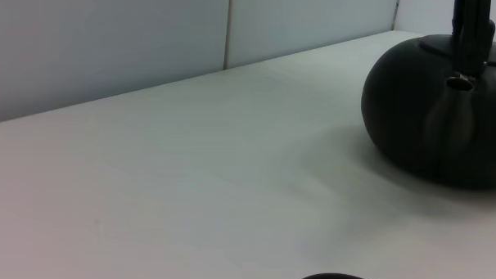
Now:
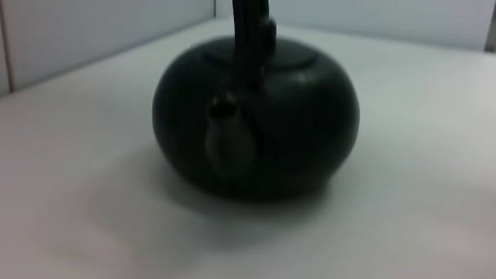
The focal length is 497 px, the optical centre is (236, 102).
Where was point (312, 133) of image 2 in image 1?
out of view
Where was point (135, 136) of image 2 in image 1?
[332, 117]
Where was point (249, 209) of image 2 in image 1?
[446, 190]
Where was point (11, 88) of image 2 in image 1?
[225, 66]
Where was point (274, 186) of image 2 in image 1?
[478, 171]
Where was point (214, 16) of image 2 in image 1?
[391, 29]
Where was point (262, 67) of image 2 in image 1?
[483, 61]
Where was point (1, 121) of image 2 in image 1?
[221, 89]
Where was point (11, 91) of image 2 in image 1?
[224, 68]
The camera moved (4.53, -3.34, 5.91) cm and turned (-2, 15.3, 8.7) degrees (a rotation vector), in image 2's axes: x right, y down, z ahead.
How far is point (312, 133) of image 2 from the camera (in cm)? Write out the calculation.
Match in image 1: out of view, so can't triangulate
Depth by eye ≈ 28.2 cm
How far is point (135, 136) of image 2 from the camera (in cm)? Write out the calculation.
Match in image 1: (332, 117)
Lens distortion: small
Without the rotation = (332, 117) rotated by (2, -15.3, -8.7) degrees = (198, 95)
Shift in x = 198 − 135 = 63 px
Pixels from centre = 198 − 236 = -38 px
Depth = (focal length × move right − pixels from centre × move ahead) ÷ shift = (497 × 4.53 − (-38) × 5.91) ÷ 63 = (2251.41 − (-224.58)) ÷ 63 = 2475.99 ÷ 63 = 39.3 cm
